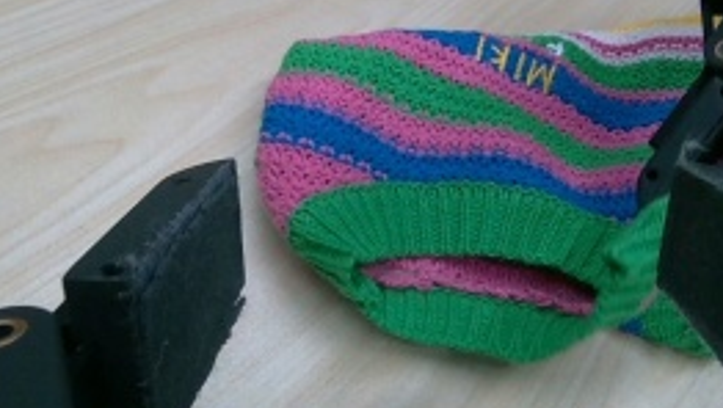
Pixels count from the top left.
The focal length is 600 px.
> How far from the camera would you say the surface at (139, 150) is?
197 millimetres.
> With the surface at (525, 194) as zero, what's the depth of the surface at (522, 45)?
36 millimetres.
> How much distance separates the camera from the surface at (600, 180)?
196 millimetres.
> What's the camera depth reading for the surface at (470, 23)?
265 millimetres.
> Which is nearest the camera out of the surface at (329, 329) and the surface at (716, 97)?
The surface at (716, 97).
